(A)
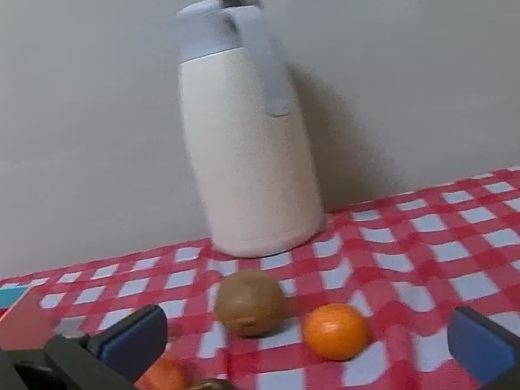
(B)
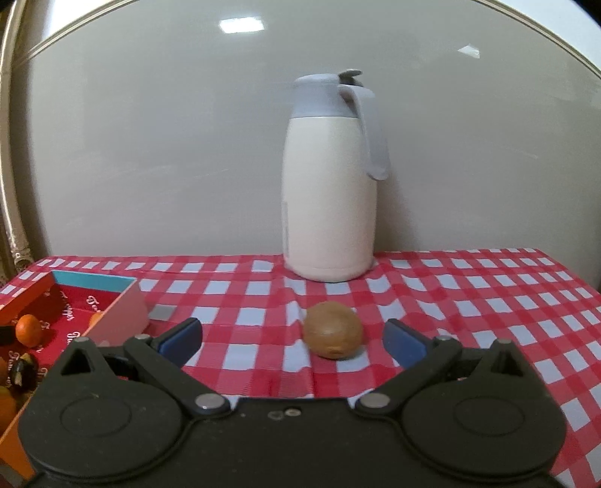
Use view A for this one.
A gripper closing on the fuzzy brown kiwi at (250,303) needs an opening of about 5.5 centimetres.
